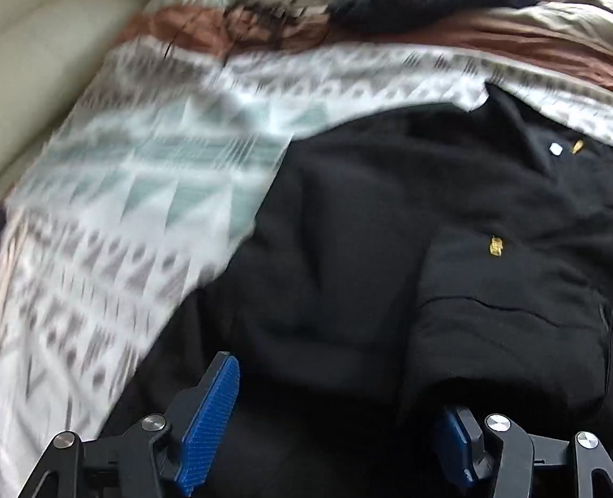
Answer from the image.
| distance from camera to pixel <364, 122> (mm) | 318 |
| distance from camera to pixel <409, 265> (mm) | 209 |
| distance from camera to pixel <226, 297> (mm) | 213 |
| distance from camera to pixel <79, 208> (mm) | 375 |
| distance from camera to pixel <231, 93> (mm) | 456 |
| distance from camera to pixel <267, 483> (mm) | 134 |
